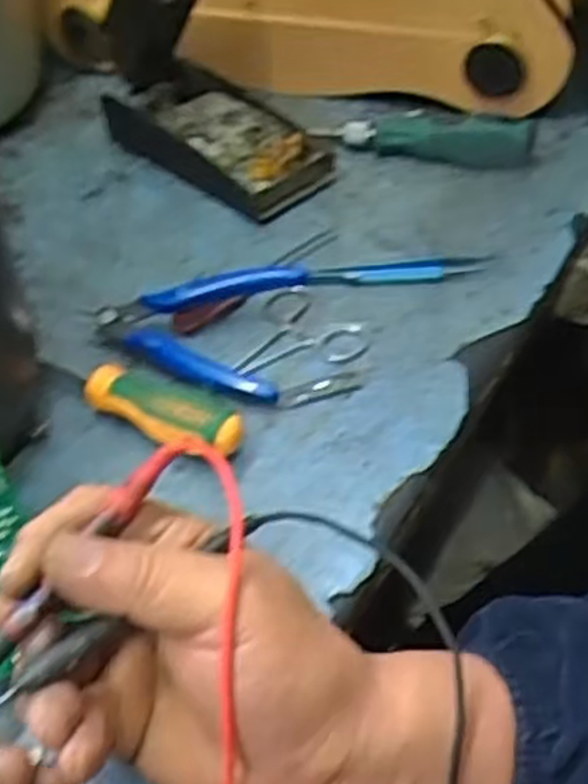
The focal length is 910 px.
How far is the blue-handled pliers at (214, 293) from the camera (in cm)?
48.6
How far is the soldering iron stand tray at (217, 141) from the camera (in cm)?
60.3
